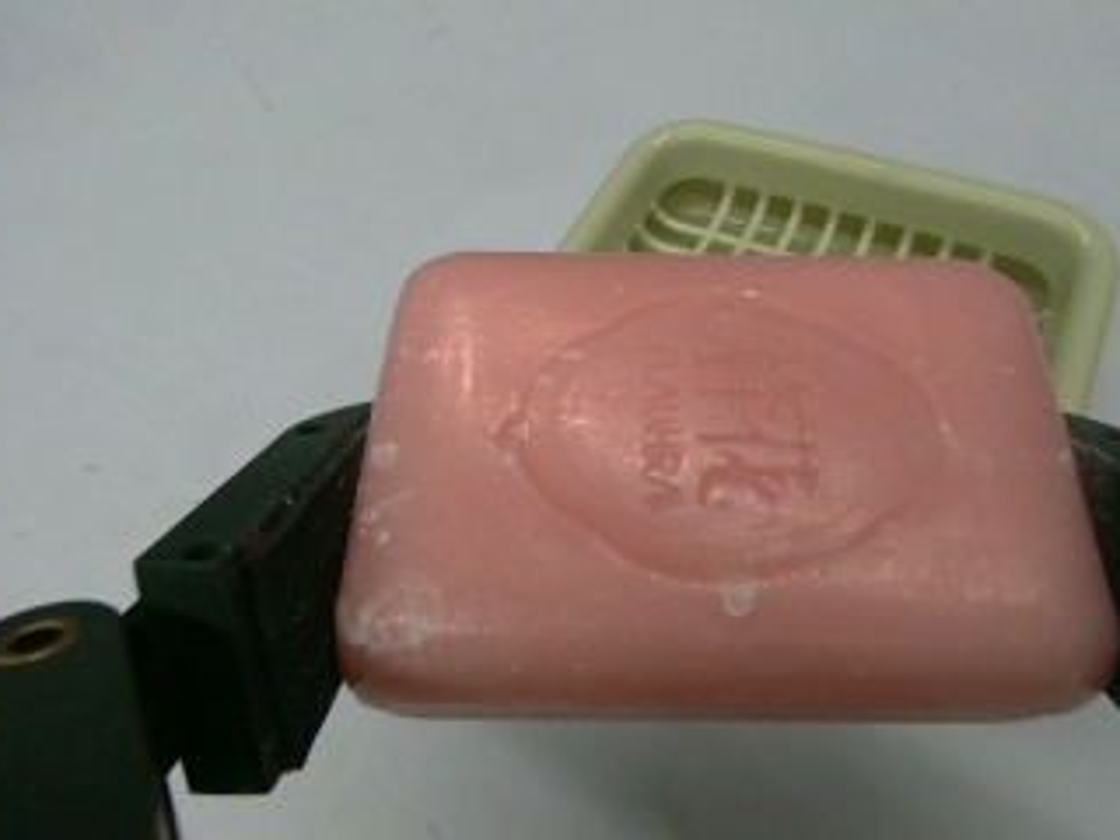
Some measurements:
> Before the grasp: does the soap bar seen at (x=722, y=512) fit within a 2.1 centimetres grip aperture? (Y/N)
N
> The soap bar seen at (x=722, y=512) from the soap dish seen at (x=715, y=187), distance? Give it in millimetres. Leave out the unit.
157
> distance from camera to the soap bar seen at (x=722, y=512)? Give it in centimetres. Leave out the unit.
7.1
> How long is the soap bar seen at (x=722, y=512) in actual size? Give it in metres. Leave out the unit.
0.071
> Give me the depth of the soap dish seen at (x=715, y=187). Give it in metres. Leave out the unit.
0.210
